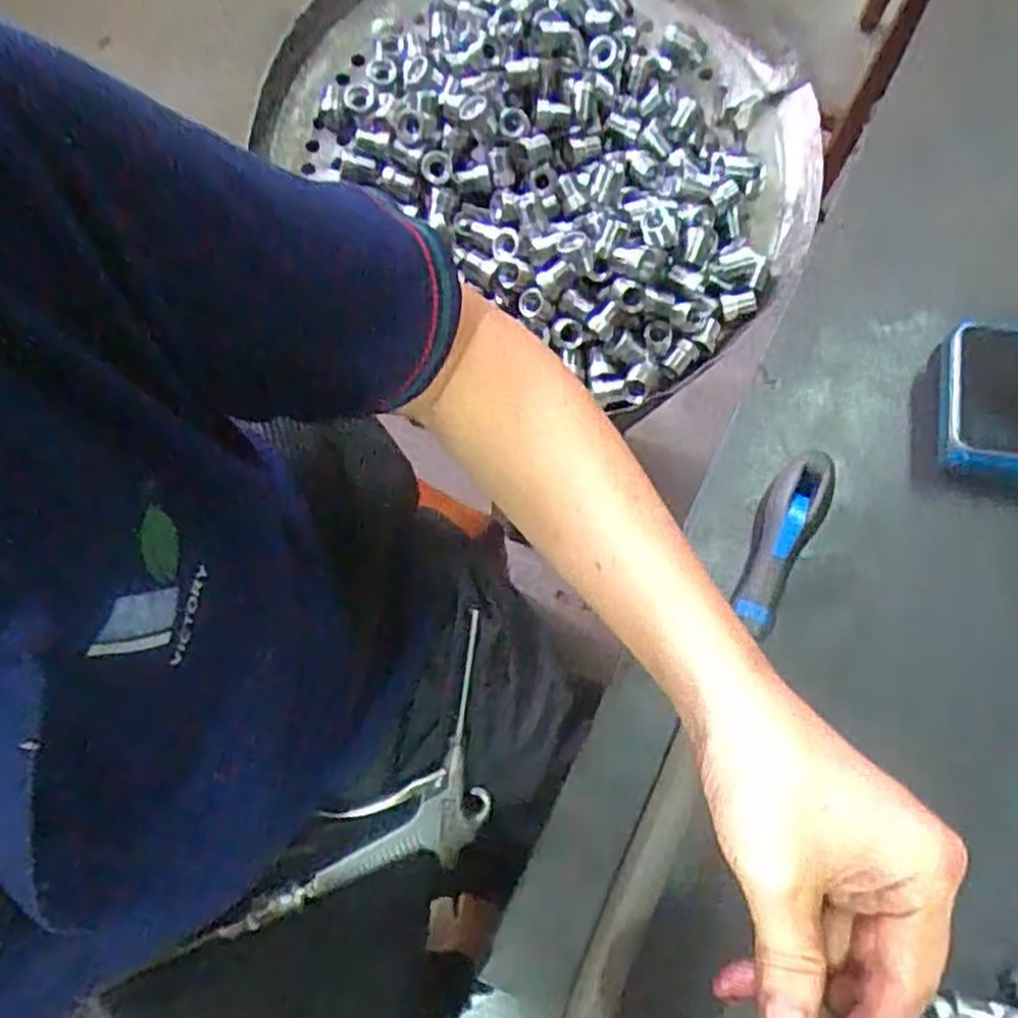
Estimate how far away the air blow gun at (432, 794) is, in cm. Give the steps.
Edges: (475, 609), (178, 955)
Actual span ≈ 29.9 cm
Apparent span = sqrt((475 - 178)^2 + (955 - 609)^2) = 456 px
Focal length ≈ 790 px
Depth = focal length * actual span / apparent span = 790 * 29.9 / 456 = 51.8 cm
